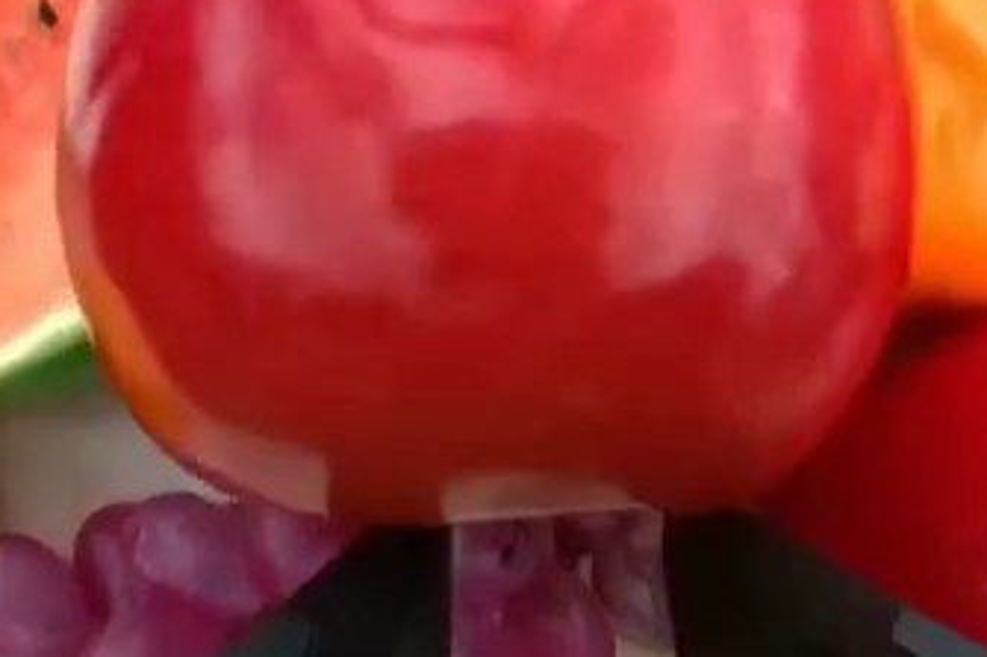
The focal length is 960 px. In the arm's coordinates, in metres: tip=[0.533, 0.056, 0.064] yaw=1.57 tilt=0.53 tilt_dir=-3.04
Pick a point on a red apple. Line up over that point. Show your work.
Red apple: pixel (487, 163)
Spot straight below the gripper: (573, 519)
Gap right in the picture ≈ -0.007 m
Gap up in the picture ≈ 0.023 m
Picture right, in the arm's axes = (cos(yaw), sin(yaw)) = (cos(1.57), sin(1.57)) = (0.001, 1.000)
Picture up, in the arm's axes = (-sin(yaw), cos(yaw)) = (-1.000, 0.001)
Move = gap right × picture right + gap up × picture up = -0.007 × (0.001, 1.000) + 0.023 × (-1.000, 0.001) = (-0.023, -0.007) m
Target = tip + move = (0.533, 0.056) + (-0.023, -0.007) = (0.510, 0.049) m
Distance to move = √((-0.023)² + (-0.007)²) = 0.024 m
Lined up already (within 0.02 m)? 0.024 ≥ 0.02, so no
